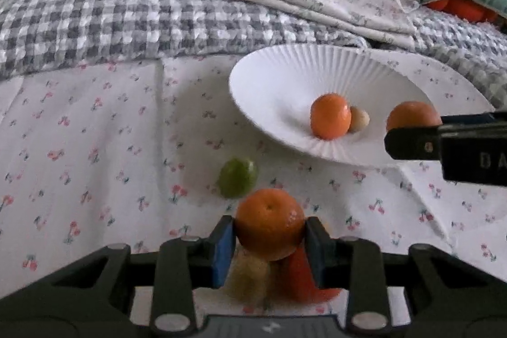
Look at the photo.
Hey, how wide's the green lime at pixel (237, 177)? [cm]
2.9cm.
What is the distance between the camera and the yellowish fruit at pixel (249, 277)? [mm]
185mm.
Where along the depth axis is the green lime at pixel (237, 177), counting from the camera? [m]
0.246m.
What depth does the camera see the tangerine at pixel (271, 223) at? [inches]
5.6in.
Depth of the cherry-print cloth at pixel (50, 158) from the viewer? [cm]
25.7cm.
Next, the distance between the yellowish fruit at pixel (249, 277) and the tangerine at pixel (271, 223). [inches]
2.4in.
